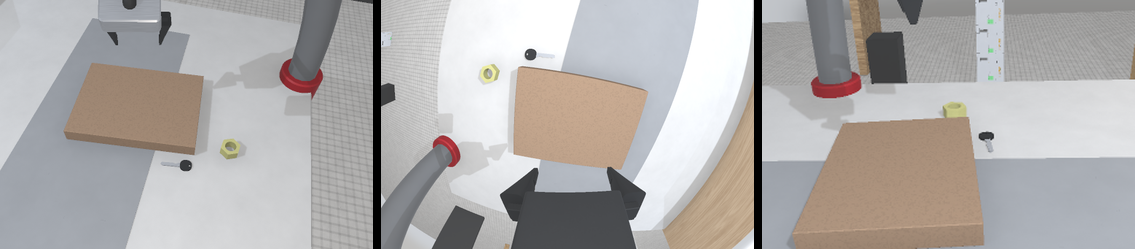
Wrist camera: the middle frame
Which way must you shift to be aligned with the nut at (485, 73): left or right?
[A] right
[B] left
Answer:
[B] left
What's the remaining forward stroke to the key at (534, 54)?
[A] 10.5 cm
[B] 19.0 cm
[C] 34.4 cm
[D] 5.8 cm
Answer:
[B] 19.0 cm
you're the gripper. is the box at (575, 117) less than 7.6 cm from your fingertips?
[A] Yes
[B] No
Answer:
[B] No
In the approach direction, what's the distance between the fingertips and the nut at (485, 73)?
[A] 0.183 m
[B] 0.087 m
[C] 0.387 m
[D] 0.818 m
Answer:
[A] 0.183 m
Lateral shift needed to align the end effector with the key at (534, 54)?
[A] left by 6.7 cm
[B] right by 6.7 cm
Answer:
[A] left by 6.7 cm
